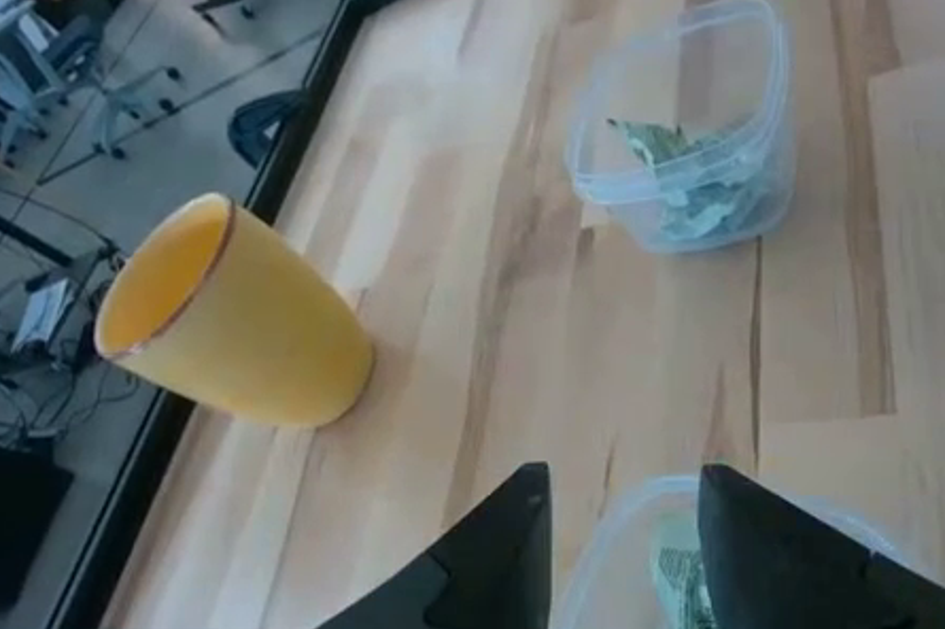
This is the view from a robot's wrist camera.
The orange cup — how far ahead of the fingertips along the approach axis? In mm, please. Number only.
176
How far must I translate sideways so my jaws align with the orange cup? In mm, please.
150 left
